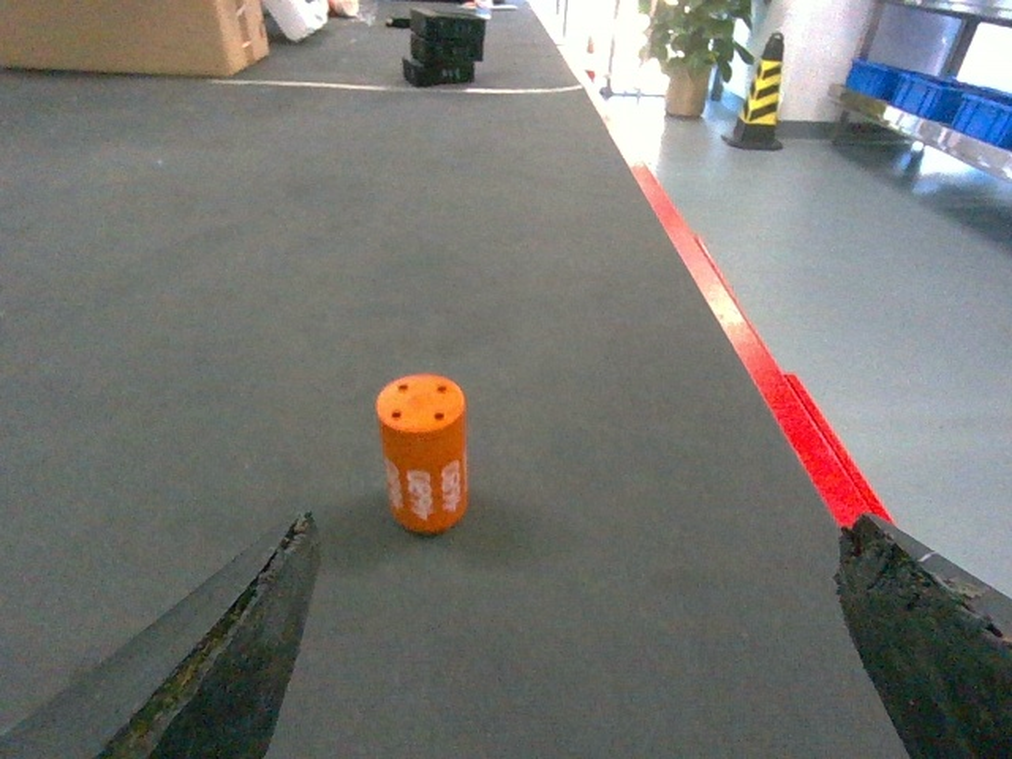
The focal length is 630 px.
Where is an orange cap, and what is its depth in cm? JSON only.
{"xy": [422, 453], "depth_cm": 30.9}
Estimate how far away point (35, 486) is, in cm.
37.0
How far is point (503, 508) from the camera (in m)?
0.37
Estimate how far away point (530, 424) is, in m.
0.43
